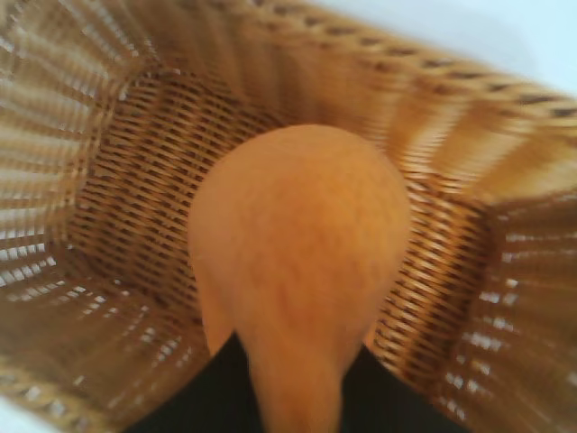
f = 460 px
Input: Please report the distance between the lens and point (381, 391). Answer in inches. No need to be exact. Answer in a sentence.
Output: The camera is 3 inches from point (381, 391).
Input: Find the depth of point (356, 410). Answer in inches. No need to be exact. Answer in a sentence.
Output: I'd say 3 inches.
Input: Please report the distance between the lens and point (206, 380). Answer in inches. No need to be exact. Tell me briefly.
Output: 3 inches.
